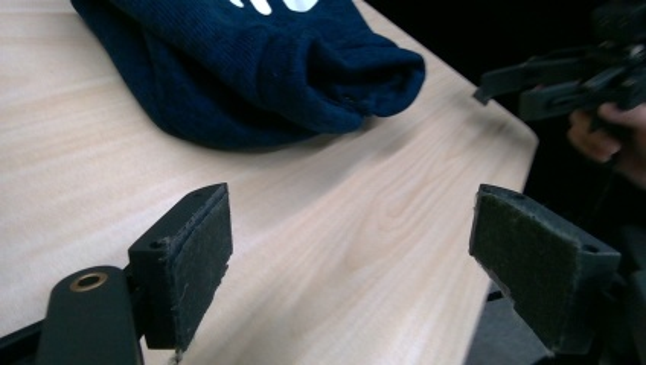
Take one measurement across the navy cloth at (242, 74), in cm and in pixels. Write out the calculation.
True size ≈ 19.0 cm
Edge pixels: (121, 74), (424, 74)
Size in the image = 424 − 121 = 303 px
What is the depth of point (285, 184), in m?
0.18
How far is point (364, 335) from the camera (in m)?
0.14
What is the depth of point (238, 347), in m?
0.12
